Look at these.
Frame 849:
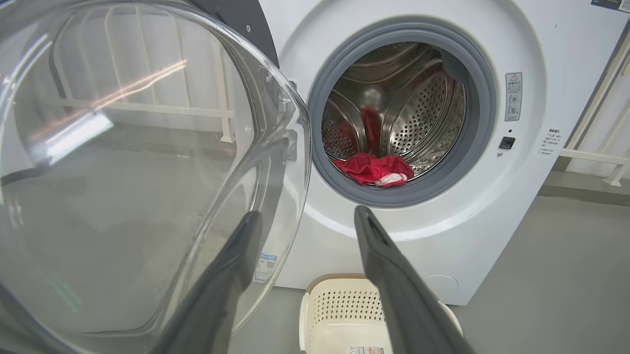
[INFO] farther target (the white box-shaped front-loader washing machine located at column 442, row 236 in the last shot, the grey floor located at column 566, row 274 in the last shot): The grey floor.
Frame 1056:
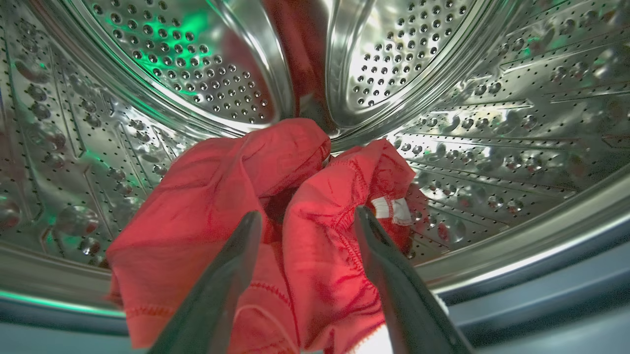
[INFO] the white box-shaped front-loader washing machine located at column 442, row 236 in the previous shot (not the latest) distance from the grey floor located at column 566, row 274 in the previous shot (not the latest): 0.61 metres.
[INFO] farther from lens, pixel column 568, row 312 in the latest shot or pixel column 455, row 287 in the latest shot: Pixel column 455, row 287 in the latest shot.
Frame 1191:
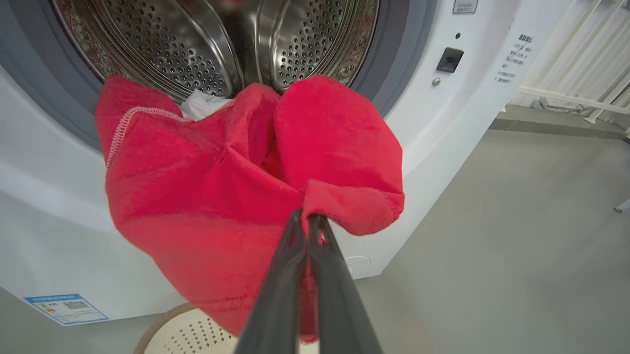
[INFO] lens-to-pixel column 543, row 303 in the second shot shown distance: 0.11 metres.
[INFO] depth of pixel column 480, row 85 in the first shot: 0.37 metres.
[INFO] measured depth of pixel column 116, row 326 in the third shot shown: 0.38 metres.
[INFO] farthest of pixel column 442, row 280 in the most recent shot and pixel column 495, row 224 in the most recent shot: Pixel column 495, row 224 in the most recent shot.
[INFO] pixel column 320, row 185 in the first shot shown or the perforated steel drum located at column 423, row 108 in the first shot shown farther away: The perforated steel drum located at column 423, row 108 in the first shot shown.
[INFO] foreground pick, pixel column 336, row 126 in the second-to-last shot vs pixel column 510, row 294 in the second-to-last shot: Pixel column 510, row 294 in the second-to-last shot.
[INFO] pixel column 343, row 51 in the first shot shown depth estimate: 0.37 metres.
